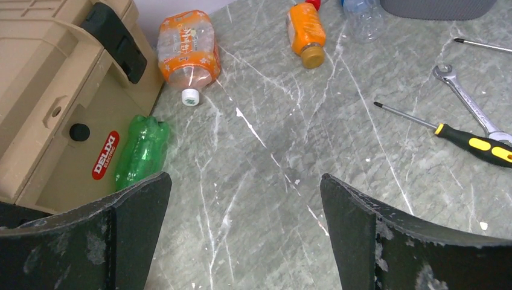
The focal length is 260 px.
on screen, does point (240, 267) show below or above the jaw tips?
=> below
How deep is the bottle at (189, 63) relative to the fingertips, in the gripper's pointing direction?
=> roughly 31.5 centimeters
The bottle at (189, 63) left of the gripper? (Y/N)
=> Y
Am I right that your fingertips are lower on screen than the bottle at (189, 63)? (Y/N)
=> Y
